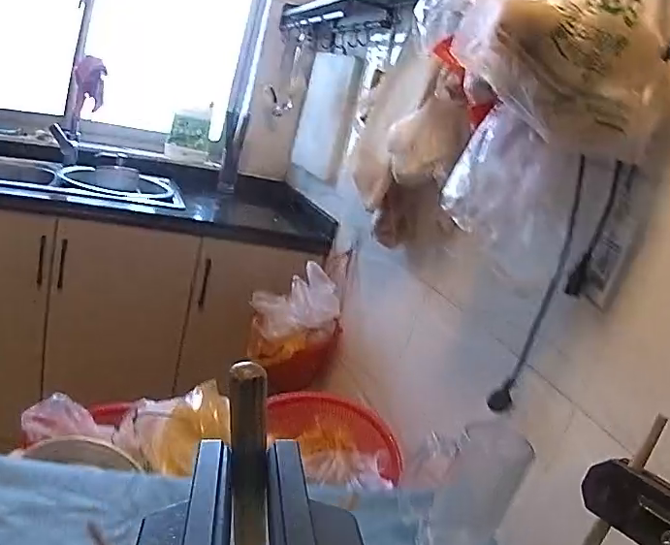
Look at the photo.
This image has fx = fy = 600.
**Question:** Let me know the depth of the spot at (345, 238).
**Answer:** 4.9 feet

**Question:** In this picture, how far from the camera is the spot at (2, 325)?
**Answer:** 4.5 feet

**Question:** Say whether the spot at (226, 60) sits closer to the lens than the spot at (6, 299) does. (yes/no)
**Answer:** No

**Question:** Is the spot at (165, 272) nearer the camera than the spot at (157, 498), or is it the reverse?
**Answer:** The spot at (157, 498)

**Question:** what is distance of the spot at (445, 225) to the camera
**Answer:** 3.5 feet

